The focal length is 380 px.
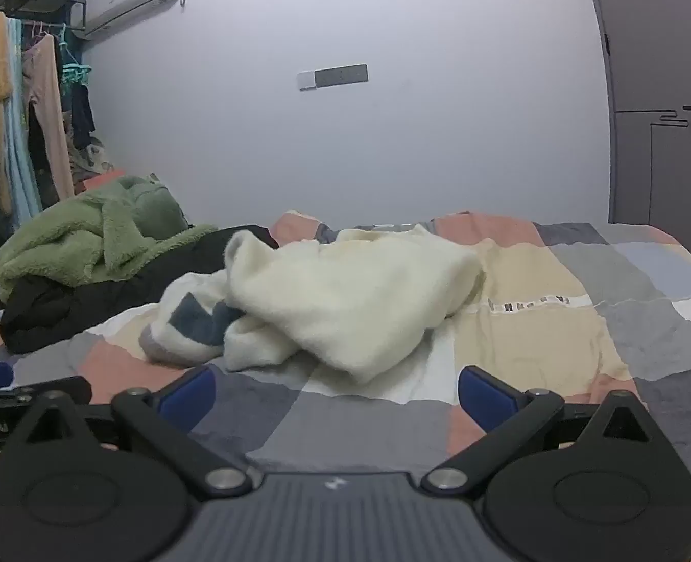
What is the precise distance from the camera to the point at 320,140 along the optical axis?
76.29 inches

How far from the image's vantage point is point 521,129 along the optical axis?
1.731 meters

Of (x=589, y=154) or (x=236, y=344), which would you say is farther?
(x=589, y=154)

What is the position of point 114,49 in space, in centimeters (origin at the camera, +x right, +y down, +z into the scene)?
(-152.4, -153.1, 183.8)

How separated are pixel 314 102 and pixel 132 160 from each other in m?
1.268

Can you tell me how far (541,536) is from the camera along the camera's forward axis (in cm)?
4.1

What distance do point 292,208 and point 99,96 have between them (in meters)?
1.615

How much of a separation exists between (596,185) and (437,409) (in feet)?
6.605

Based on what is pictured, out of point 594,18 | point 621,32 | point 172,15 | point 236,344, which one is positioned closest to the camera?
point 236,344

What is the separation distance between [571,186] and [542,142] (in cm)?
29.5

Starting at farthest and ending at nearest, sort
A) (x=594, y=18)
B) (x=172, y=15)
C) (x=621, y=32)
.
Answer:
(x=172, y=15)
(x=594, y=18)
(x=621, y=32)

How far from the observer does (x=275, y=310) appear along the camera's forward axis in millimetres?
422

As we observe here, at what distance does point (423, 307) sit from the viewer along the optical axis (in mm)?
436

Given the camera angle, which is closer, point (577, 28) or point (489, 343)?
point (489, 343)

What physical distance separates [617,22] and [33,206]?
9.734 ft

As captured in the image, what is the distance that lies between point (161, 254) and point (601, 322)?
866mm

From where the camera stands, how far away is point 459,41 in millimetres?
1611

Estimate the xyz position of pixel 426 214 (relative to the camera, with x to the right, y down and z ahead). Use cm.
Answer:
(43.6, -35.4, 199.7)

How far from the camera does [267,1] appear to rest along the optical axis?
165.4 centimetres

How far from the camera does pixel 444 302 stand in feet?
1.571

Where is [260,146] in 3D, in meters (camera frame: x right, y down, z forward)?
(-0.472, -0.745, 1.997)

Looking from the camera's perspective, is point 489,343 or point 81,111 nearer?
point 489,343

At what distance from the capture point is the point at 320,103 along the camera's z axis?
1860mm
